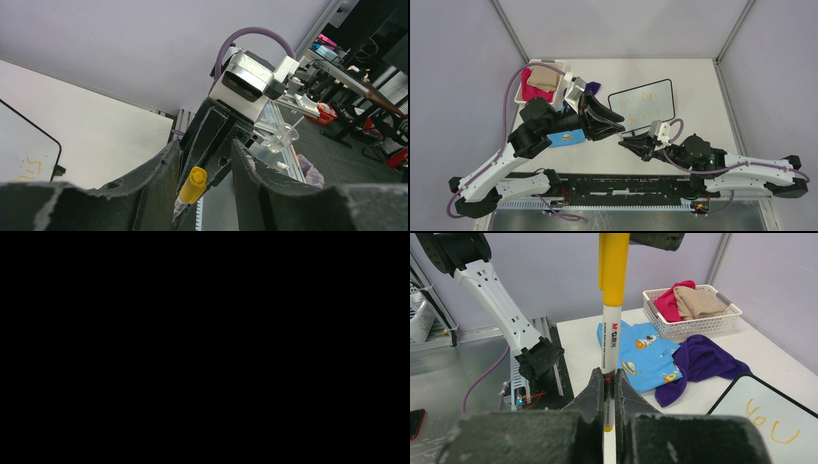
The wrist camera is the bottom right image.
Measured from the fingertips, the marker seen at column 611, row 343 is 4 cm away.
